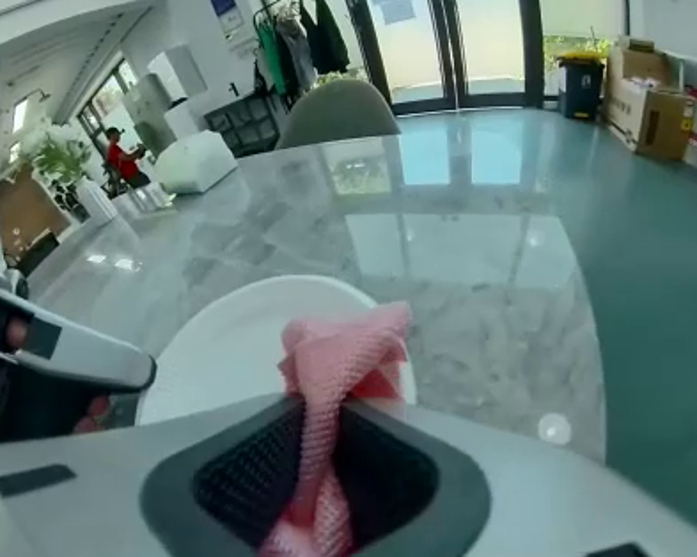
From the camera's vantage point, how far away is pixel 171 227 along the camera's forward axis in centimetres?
32.7

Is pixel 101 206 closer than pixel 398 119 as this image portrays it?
Yes

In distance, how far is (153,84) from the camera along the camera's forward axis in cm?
223.9

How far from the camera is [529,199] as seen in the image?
18.8 cm

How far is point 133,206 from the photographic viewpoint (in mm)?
498

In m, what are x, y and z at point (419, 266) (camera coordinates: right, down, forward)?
(0.047, -0.007, 0.172)

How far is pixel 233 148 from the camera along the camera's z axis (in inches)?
117.12

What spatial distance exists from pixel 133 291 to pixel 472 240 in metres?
0.329

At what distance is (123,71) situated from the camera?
8.606 feet

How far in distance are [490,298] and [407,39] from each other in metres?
3.010

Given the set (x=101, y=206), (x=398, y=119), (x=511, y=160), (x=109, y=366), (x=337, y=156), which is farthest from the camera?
(x=398, y=119)

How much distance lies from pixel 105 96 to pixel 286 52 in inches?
164.02

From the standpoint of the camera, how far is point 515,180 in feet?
0.688

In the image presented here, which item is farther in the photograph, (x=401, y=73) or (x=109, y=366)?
(x=401, y=73)

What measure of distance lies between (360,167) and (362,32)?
9.301 ft

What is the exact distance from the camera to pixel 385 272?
0.581ft

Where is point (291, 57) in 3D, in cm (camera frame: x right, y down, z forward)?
(-48.9, -202.9, 194.7)
